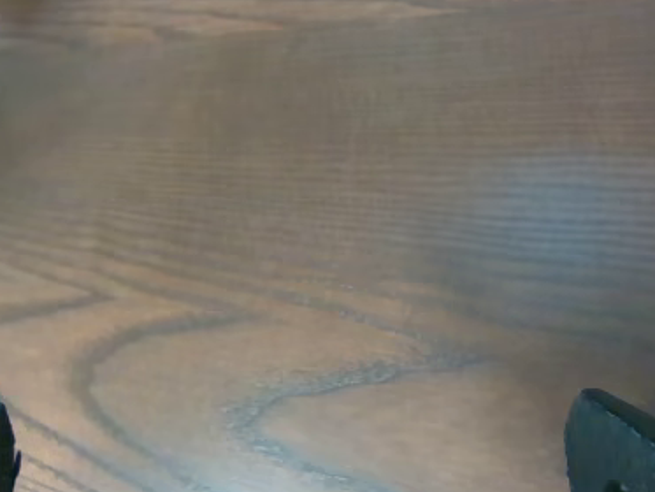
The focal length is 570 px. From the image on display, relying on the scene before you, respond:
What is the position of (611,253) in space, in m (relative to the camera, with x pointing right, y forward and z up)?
(0.110, 0.232, -0.003)

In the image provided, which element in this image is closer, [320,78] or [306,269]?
[306,269]

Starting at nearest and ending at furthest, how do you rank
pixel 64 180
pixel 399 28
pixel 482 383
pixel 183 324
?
pixel 482 383 → pixel 183 324 → pixel 399 28 → pixel 64 180

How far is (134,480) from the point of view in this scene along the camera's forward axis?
254mm

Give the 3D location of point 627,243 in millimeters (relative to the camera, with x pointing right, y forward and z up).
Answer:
(116, 232, 1)

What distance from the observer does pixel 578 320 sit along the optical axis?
0.742ft

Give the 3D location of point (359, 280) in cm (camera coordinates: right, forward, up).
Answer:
(1.4, 26.0, -1.5)

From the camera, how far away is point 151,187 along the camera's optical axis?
32.1 cm

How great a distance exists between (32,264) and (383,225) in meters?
0.212

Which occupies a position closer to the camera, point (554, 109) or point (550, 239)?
point (550, 239)

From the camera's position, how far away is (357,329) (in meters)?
0.251

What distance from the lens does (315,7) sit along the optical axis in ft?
1.106

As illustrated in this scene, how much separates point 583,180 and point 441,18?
0.119 metres

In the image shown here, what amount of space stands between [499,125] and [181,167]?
0.171 meters

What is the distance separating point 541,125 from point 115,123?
0.250 meters

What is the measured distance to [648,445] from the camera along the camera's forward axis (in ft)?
0.254

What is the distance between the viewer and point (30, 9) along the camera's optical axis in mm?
441

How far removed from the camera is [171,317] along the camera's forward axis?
283 mm

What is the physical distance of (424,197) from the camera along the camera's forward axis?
0.266 metres

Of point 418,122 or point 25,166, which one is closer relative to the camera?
point 418,122

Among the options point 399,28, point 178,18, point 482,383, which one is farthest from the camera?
point 178,18

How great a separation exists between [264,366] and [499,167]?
138 millimetres

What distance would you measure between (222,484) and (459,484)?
9.7 cm
